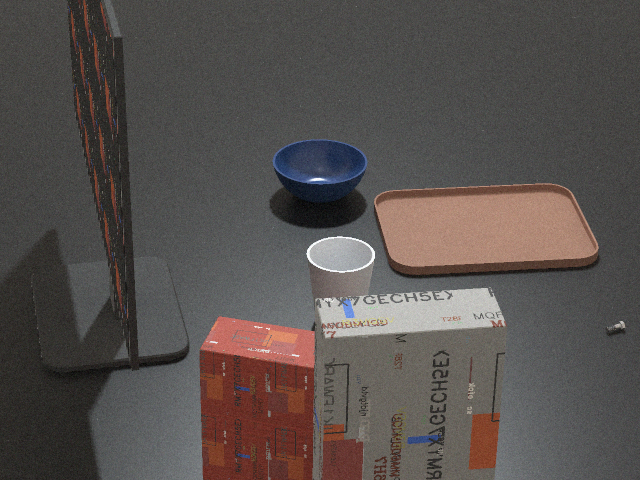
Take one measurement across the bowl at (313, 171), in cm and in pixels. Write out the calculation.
Real size ≈ 12.1 cm
Edges: (275, 171), (365, 171)
Apparent size = 365 − 275 = 90 px
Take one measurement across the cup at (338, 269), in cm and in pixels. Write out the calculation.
Real size ≈ 7.2 cm
Edges: (310, 274), (372, 265)
Apparent size = √((372 − 310)² + (274 − 265)²) = 63 px
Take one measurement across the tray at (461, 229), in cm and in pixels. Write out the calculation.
Real size ≈ 27.5 cm
Edges: (380, 233), (587, 223)
Apparent size = √((587 − 380)² + (233 − 223)²) = 207 px
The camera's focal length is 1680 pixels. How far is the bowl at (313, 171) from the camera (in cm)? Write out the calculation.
Distance = focal length × real size ÷ apparent size = 1680 × 12.1 ÷ 90 = 225.9 cm
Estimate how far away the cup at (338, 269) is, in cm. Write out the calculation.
Distance = focal length × real size ÷ apparent size = 1680 × 7.2 ÷ 63 = 192.0 cm
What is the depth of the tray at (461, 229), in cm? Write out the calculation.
Distance = focal length × real size ÷ apparent size = 1680 × 27.5 ÷ 207 = 223.2 cm
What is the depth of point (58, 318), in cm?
198.7
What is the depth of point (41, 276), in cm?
206.6
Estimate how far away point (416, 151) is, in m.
2.383
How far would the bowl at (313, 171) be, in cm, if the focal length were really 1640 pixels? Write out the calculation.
Distance = focal length × real size ÷ apparent size = 1640 × 12.1 ÷ 90 = 220.5 cm
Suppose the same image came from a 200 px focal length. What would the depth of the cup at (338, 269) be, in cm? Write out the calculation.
Distance = focal length × real size ÷ apparent size = 200 × 7.2 ÷ 63 = 22.9 cm
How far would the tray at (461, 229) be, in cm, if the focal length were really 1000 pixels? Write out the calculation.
Distance = focal length × real size ÷ apparent size = 1000 × 27.5 ÷ 207 = 132.9 cm
